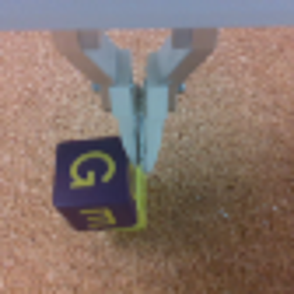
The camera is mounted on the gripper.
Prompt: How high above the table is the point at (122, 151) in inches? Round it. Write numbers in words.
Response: three inches

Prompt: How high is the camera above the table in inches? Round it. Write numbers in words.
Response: nine inches

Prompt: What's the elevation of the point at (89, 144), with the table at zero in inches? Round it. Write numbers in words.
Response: three inches

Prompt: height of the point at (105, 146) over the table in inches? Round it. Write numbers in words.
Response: three inches

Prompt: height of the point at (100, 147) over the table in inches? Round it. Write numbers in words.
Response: three inches

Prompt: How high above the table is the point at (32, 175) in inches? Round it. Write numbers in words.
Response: zero inches

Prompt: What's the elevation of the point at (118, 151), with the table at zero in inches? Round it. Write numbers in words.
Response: three inches

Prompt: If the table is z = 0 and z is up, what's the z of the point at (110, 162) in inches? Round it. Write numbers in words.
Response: three inches

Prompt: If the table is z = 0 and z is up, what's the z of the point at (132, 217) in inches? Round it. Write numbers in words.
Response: two inches

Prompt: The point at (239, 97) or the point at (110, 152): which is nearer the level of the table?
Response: the point at (239, 97)

